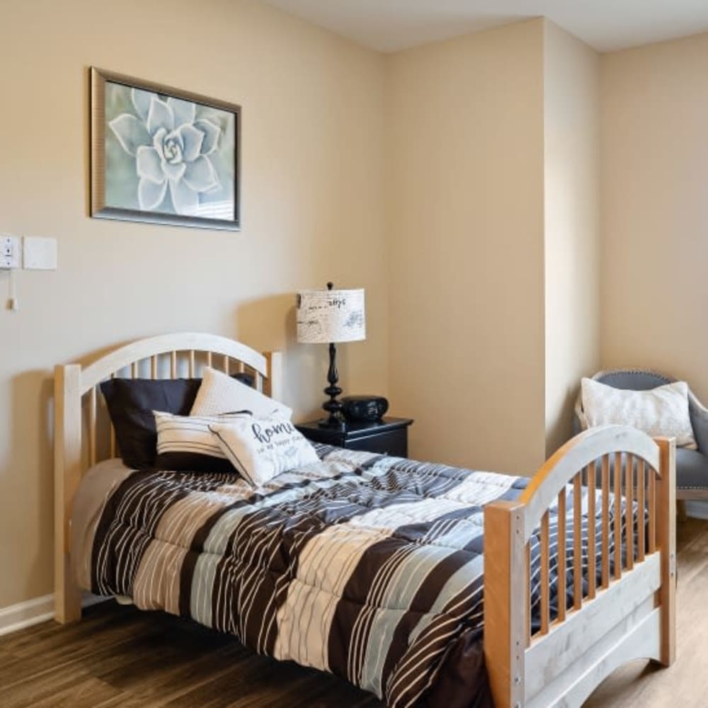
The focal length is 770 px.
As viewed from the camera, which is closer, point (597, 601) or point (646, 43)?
point (597, 601)

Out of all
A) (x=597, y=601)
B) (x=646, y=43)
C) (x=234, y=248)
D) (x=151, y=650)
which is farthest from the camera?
(x=646, y=43)

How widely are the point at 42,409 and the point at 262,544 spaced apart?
1167 millimetres

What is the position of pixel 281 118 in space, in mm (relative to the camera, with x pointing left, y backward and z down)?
(357, -3771, -1158)

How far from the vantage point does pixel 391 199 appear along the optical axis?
4.43 metres

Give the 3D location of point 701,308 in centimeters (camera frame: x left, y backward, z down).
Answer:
(-188, -414, -25)

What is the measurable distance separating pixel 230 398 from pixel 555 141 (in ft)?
7.07

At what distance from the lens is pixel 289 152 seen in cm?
382

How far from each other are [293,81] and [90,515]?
7.57 feet

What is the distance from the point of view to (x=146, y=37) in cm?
316

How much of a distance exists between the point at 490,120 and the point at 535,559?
2695 mm

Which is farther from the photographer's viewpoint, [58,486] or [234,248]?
[234,248]

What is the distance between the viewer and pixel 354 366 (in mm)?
4273

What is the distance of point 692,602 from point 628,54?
297 cm

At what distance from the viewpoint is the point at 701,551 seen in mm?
3611

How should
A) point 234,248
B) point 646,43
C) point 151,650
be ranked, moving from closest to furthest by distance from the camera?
point 151,650 → point 234,248 → point 646,43

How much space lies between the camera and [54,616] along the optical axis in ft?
9.50

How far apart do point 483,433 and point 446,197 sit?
4.28 feet

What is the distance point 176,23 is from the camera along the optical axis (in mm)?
3275

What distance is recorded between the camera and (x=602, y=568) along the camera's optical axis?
2.13 metres

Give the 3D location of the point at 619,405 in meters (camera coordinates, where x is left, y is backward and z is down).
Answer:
(-1.37, -3.97, 0.27)

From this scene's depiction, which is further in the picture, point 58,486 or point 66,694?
point 58,486

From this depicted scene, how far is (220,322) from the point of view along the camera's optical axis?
11.6 feet
